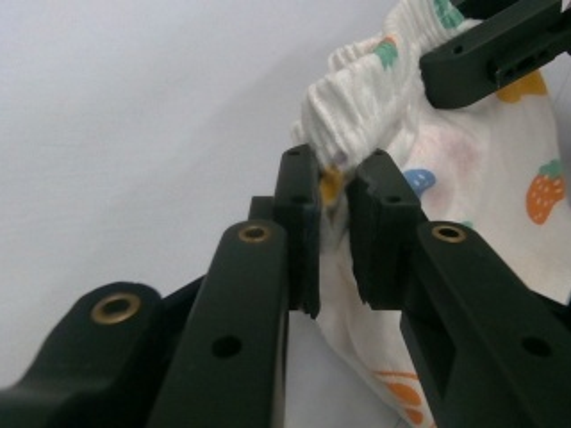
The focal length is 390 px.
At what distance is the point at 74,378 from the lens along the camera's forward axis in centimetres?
4.8

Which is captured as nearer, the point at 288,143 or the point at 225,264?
the point at 225,264

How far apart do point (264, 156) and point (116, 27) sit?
0.323 ft

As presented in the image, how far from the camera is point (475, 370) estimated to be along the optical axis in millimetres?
51

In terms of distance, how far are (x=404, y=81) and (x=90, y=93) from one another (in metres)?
0.13

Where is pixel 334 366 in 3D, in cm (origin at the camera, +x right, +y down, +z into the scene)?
(1.7, 5.4, 13.5)

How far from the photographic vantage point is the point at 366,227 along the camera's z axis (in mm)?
84

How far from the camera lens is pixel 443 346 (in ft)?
0.22

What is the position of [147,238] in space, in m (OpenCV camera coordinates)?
(-0.051, 0.009, 0.144)

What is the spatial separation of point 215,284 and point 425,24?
0.319 feet

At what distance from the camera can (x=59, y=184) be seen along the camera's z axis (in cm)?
14.8

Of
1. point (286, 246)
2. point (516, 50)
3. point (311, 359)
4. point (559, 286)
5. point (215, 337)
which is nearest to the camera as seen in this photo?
point (215, 337)

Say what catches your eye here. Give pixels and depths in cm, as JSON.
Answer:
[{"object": "elastic waistband", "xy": [354, 125], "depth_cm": 9.4}]

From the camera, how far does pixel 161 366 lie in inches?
2.41

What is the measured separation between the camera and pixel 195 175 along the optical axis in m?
0.16

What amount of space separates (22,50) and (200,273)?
5.10 inches

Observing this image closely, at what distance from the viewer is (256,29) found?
0.21 meters

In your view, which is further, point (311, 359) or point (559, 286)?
point (559, 286)
